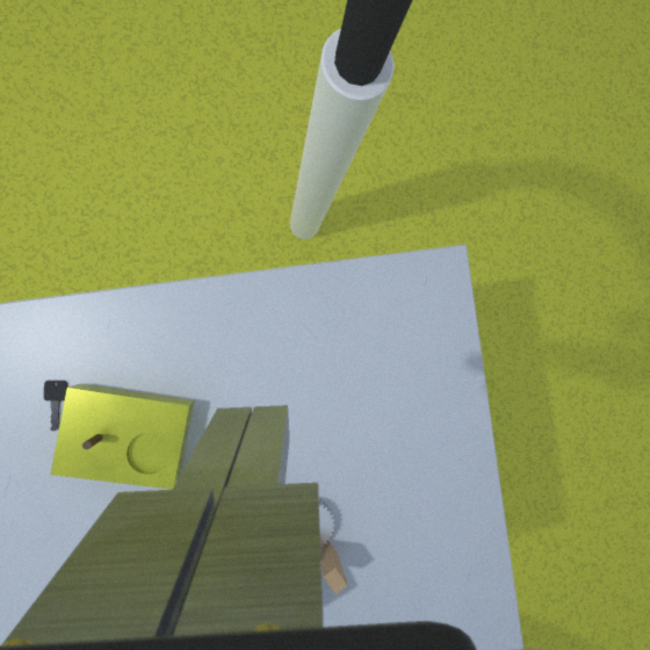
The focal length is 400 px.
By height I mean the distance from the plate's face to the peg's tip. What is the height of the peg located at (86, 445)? Roughly 2.8 cm
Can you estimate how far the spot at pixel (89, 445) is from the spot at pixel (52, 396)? Roughly 9.2 cm
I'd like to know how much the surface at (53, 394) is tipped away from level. Roughly 0 deg
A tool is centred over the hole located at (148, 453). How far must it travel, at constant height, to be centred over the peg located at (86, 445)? Roughly 5.5 cm
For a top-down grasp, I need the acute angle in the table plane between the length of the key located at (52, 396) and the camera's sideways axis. Roughly 88 deg
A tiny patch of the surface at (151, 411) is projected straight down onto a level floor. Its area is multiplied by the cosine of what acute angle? Roughly 0 deg
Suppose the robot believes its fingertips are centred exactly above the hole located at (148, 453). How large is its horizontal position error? Roughly 15.8 cm
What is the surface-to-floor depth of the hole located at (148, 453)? Roughly 0.6 cm
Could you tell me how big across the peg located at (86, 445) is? Roughly 0.9 cm
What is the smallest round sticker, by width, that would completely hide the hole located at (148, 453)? Roughly 4.6 cm
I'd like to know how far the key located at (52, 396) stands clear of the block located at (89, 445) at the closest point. Roughly 1.1 cm
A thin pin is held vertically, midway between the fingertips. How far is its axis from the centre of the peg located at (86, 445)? Roughly 19.3 cm
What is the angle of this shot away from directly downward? Roughly 8 deg
